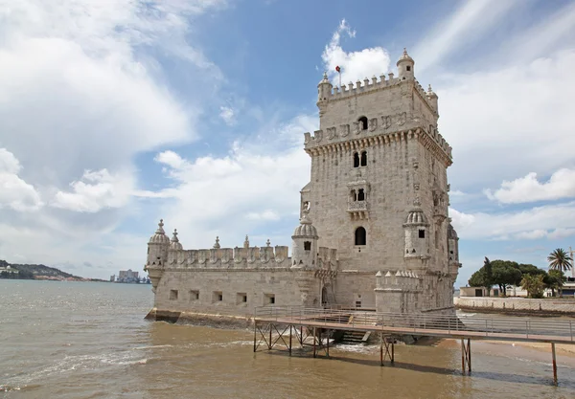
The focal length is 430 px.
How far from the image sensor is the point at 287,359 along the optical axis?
2200cm

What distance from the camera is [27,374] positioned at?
63.5ft

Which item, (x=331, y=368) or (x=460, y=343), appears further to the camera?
(x=460, y=343)

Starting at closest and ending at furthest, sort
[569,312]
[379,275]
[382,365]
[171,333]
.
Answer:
[382,365] → [379,275] → [171,333] → [569,312]

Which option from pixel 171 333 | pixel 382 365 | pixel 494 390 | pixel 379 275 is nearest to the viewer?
pixel 494 390

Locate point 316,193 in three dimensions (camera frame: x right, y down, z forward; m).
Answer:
(2.21, -0.43, 32.56)

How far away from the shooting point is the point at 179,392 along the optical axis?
16.6m

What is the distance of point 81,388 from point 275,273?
14.9 metres

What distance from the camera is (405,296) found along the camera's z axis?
81.8ft

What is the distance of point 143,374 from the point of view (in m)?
19.1

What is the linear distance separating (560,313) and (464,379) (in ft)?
139

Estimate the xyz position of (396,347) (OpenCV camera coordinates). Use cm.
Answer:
(613, 838, 2433)

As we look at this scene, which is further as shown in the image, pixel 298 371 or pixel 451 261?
pixel 451 261

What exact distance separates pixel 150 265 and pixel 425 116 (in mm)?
25431

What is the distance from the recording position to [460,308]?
6281 centimetres

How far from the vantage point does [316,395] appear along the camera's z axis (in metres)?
16.2

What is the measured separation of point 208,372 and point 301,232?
37.3 ft

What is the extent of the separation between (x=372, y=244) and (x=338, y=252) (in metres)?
2.58

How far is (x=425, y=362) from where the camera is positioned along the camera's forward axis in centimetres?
2138

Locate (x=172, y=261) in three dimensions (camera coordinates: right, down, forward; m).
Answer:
(-9.56, 5.20, 36.03)

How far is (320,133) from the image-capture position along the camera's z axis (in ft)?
109

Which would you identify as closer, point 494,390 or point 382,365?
point 494,390

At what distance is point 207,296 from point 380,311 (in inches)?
566
